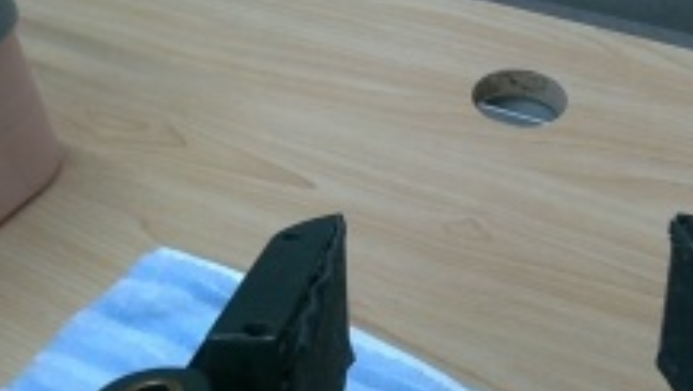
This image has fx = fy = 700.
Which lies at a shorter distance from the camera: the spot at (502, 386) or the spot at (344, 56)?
spot at (502, 386)
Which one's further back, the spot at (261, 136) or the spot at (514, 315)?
spot at (261, 136)
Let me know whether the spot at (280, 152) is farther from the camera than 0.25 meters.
yes
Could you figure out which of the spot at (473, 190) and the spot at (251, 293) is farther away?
spot at (473, 190)
